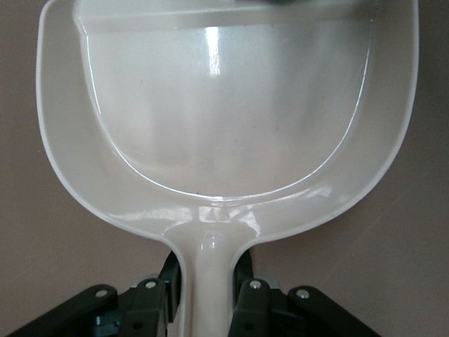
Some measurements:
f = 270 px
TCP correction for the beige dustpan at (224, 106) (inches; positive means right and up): [0.4, 4.1]
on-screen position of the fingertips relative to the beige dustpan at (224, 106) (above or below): below
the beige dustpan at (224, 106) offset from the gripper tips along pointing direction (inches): 1.3
